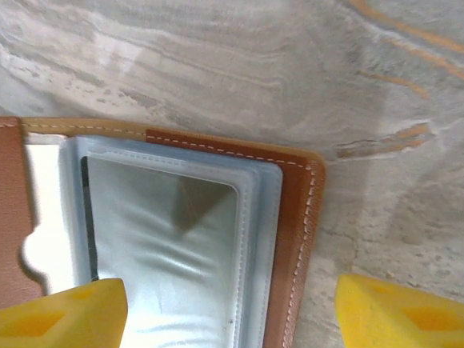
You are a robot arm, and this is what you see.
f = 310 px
What's the distance from my viewpoint to the brown cover at pixel column 1, row 224?
A) 12.6 cm B) 7.3 cm C) 21.9 cm D) 38.1 cm
=> A) 12.6 cm
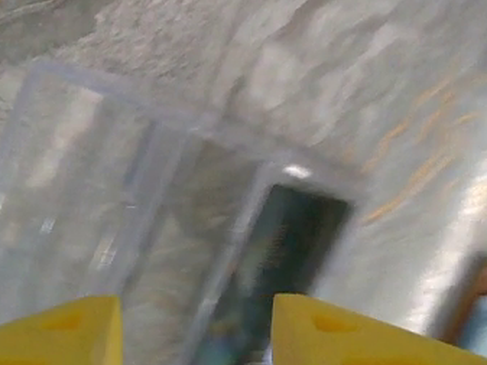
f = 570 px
What's the distance from my viewpoint to the thin credit card at pixel column 298, row 227?
A) 10.8 cm B) 20.9 cm
=> B) 20.9 cm
